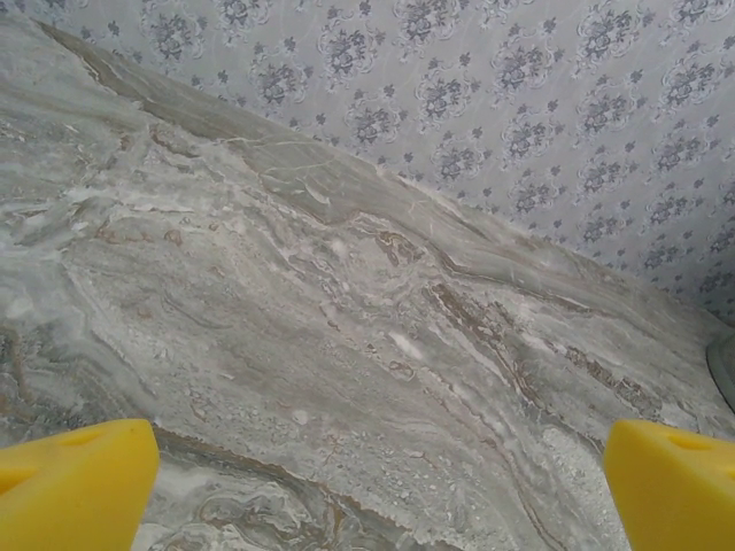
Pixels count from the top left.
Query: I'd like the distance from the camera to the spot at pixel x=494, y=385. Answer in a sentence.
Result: The camera is separated from the spot at pixel x=494, y=385 by 38 cm.
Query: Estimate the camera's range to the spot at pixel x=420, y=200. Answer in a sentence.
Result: Relative to the camera, the spot at pixel x=420, y=200 sits at a depth of 53 cm.
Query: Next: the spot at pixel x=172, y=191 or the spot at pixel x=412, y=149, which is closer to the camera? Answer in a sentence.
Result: Of the spot at pixel x=412, y=149 and the spot at pixel x=172, y=191, the one nearer the lens is the spot at pixel x=172, y=191.
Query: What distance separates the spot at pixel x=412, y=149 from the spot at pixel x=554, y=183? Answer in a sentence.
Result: The segment joining the spot at pixel x=412, y=149 and the spot at pixel x=554, y=183 has a length of 19 cm.
